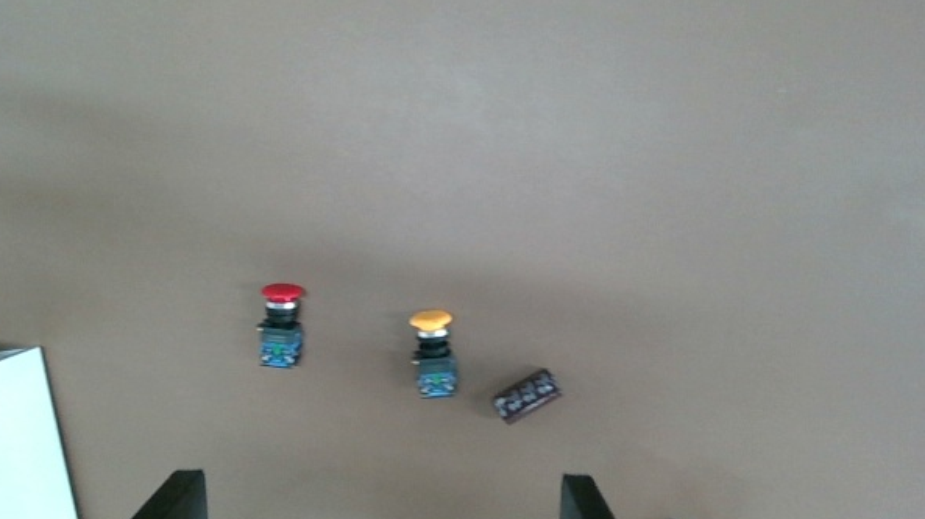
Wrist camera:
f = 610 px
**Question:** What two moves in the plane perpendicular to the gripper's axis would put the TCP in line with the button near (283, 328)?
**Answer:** left by 127mm, down by 45mm

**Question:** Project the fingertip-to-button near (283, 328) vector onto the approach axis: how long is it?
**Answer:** around 420mm

